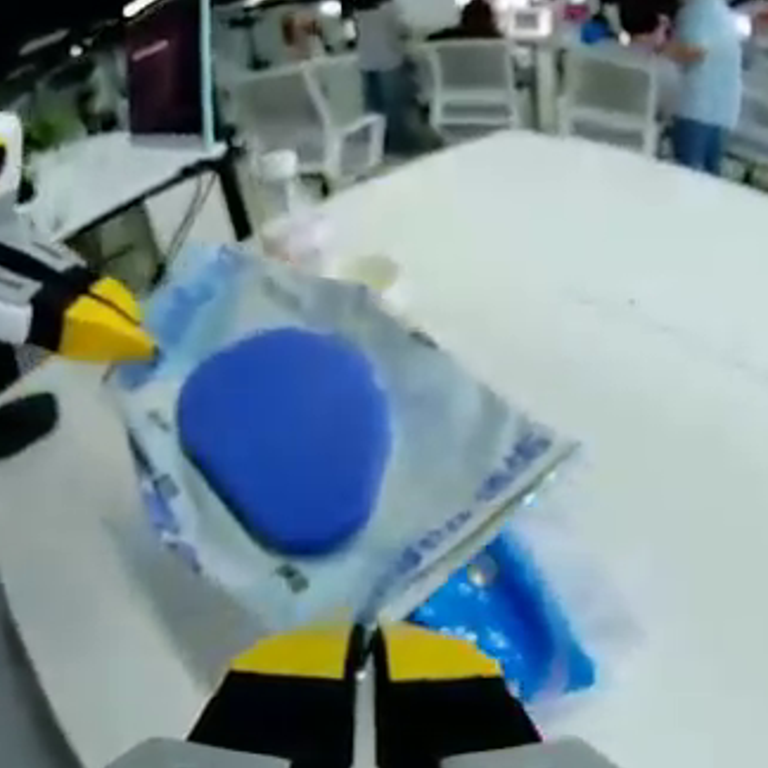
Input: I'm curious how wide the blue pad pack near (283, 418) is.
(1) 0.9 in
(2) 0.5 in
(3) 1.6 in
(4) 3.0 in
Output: 4
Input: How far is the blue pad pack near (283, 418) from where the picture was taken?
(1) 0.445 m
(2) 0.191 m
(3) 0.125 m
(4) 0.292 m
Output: 2
